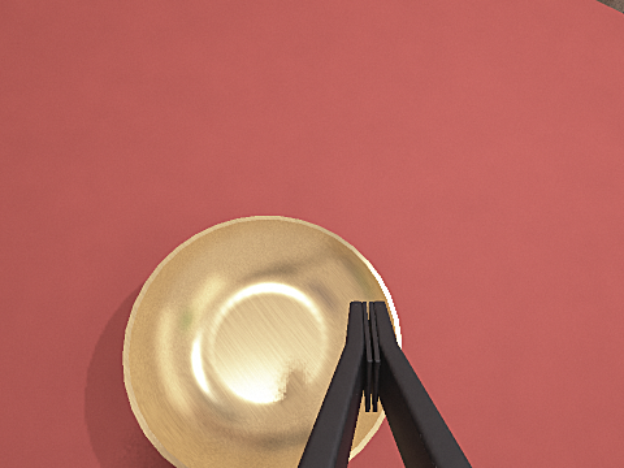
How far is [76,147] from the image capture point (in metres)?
0.33

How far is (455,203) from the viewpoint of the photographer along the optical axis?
0.37 metres

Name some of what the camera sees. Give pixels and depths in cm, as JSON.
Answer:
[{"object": "bowl", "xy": [246, 342], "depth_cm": 28.0}]

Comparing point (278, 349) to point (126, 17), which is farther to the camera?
point (126, 17)

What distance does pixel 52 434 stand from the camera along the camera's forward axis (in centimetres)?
24.5

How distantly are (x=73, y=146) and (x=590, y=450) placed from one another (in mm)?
441

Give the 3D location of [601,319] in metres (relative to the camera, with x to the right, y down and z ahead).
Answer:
(0.247, 0.073, 0.338)

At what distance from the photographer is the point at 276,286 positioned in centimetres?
30.0

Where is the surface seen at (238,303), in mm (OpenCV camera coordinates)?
(-50, 47, 290)

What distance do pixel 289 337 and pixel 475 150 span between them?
0.26 metres

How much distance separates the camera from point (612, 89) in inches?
19.11

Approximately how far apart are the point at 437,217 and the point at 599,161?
0.720 feet

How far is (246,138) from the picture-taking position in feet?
1.17

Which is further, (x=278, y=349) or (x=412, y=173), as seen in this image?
(x=412, y=173)

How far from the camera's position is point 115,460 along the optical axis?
24.4 centimetres

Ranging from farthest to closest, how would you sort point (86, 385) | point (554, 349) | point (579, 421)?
point (554, 349)
point (579, 421)
point (86, 385)

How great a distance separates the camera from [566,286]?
0.35m

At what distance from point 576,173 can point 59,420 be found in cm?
47.5
